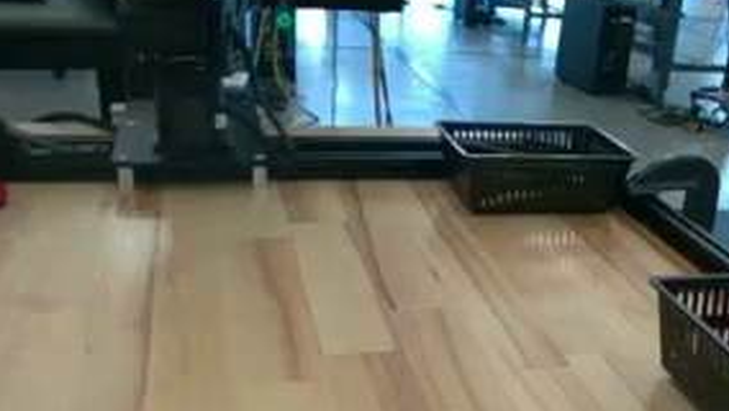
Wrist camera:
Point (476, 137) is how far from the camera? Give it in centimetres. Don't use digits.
seventy-seven centimetres
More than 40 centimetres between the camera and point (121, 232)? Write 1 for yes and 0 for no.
1
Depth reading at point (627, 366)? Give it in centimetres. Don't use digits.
forty-six centimetres
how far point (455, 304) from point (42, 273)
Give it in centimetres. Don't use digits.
twenty-six centimetres
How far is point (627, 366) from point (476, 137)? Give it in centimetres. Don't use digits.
thirty-five centimetres
